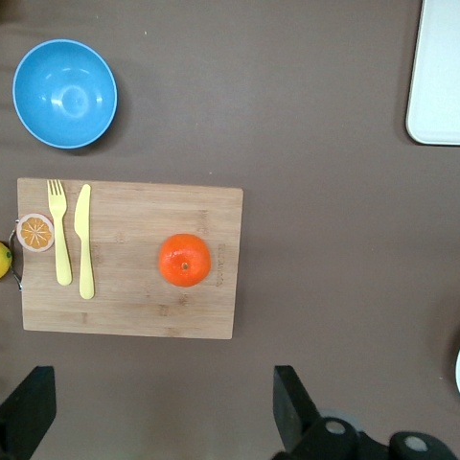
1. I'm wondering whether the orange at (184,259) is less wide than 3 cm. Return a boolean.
False
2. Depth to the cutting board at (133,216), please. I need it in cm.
54.7
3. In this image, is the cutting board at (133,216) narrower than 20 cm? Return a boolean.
False
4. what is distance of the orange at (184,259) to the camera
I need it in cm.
49.9
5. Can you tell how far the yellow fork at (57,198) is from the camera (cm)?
53.7
